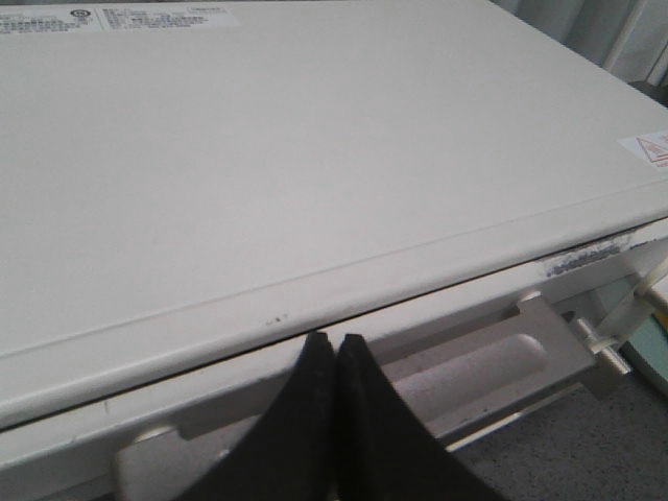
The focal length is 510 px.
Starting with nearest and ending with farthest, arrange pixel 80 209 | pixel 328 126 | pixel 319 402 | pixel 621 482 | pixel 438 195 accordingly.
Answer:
pixel 319 402 → pixel 80 209 → pixel 438 195 → pixel 328 126 → pixel 621 482

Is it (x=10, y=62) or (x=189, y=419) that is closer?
(x=189, y=419)

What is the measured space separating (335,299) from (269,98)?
0.108 m

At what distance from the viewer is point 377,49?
255 millimetres

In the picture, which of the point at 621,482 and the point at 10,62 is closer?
the point at 10,62

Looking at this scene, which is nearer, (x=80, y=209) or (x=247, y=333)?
(x=247, y=333)

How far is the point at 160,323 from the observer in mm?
122

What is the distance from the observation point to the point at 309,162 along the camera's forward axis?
0.601 feet

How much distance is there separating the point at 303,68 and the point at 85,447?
17.6 centimetres

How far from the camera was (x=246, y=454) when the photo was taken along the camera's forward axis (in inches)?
2.74

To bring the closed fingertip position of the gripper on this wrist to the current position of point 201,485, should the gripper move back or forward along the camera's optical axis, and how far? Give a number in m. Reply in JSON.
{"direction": "back", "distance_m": 0.054}

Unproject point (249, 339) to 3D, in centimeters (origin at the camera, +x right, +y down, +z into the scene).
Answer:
(-2.0, 2.6, 12.2)

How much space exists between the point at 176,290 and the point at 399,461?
8.1 centimetres

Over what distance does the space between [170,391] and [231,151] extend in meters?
0.094

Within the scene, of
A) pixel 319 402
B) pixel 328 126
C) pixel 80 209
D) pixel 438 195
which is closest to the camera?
pixel 319 402

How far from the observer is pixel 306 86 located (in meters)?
0.221

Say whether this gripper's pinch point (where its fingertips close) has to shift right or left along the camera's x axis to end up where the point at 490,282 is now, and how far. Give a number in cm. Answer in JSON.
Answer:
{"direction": "right", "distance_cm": 4.8}

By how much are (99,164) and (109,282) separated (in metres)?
0.054

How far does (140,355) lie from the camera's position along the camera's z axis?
0.374 feet

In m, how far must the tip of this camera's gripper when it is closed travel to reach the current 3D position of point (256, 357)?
0.019

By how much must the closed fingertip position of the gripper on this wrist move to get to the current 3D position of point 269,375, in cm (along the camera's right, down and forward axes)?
(-1.5, 0.1, 0.3)

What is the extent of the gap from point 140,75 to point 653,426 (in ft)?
1.228

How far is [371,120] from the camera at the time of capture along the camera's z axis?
0.207 metres

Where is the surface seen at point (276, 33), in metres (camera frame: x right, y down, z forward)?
(-0.029, -0.096, 0.253)

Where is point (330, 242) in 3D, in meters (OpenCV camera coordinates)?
(-0.001, 0.004, 0.153)

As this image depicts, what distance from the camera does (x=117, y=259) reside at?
0.456 ft

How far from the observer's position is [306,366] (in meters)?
0.096
